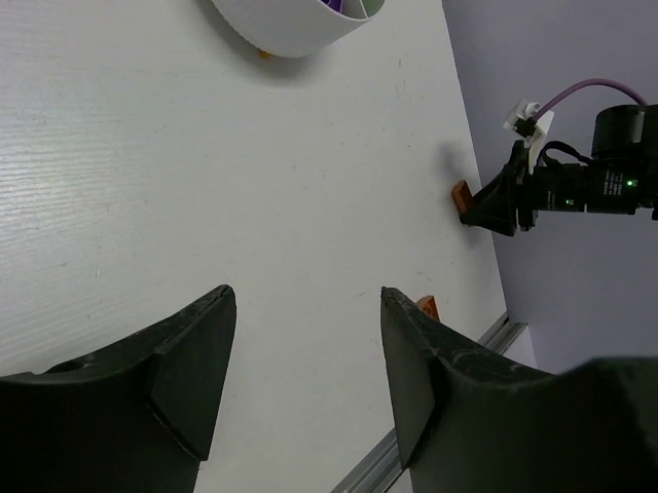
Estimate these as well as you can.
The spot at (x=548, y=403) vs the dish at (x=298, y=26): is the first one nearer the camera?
yes
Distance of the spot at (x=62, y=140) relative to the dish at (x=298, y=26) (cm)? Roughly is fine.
approx. 18cm
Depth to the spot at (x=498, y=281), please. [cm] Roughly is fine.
approx. 67cm
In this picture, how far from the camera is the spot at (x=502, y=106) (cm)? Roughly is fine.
approx. 65cm
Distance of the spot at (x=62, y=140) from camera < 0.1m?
no
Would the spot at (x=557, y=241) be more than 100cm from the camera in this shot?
no
